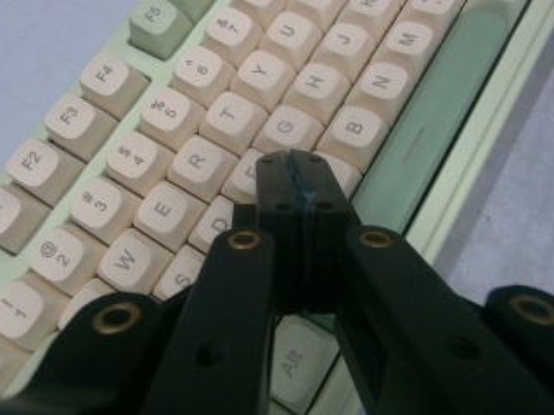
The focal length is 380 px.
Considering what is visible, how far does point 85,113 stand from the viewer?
123mm

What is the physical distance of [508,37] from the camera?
0.131m

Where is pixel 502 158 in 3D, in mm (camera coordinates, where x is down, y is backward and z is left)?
(-18, -138, -82)

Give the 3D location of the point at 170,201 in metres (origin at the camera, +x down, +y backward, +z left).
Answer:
(-0.002, -0.115, 0.033)

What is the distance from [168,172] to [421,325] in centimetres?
9.0

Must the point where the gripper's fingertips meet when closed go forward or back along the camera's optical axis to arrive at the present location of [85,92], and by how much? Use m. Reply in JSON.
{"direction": "forward", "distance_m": 0.019}

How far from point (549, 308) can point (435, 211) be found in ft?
0.175

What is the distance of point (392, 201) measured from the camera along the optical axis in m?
0.109

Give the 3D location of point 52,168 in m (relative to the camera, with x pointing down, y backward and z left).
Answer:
(-0.013, -0.119, 0.072)

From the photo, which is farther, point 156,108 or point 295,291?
point 156,108

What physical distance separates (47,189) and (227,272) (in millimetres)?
85

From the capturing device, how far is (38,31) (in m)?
0.196

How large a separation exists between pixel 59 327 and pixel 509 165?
15.8cm

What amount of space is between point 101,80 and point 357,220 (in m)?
0.099

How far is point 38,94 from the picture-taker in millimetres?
181

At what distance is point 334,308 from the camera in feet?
0.287

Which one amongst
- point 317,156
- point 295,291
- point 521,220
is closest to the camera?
point 295,291

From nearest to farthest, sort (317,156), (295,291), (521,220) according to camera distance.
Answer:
1. (295,291)
2. (317,156)
3. (521,220)

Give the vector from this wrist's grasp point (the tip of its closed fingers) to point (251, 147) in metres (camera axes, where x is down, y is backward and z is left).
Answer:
(-0.015, -0.015, 0.011)

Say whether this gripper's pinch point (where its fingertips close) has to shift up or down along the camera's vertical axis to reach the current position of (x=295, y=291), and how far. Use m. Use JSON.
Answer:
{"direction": "down", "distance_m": 0.024}

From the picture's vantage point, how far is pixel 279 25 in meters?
0.132

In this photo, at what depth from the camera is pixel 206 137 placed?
0.125 metres

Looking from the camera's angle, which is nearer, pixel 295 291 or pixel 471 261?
pixel 295 291

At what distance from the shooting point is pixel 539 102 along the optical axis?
0.143m

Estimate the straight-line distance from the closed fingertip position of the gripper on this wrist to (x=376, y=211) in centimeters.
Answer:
2.7

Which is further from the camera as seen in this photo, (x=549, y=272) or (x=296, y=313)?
(x=549, y=272)

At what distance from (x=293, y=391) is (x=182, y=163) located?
0.241 feet
